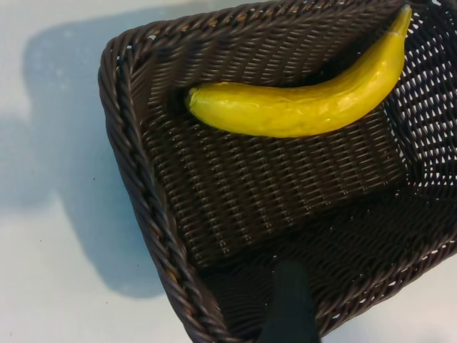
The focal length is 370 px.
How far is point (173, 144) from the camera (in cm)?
26.1
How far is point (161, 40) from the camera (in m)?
0.19
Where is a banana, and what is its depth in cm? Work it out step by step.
Pixel: (300, 107)
Edge pixels: (216, 127), (404, 55)
Span in pixels = sqrt((404 - 216)**2 + (127 - 55)**2) = 201 px
Real span ~ 14.4 cm
Distance = focal length * real span / span in pixels = 370 * 14.4 / 201 = 26.5 cm
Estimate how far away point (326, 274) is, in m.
0.23
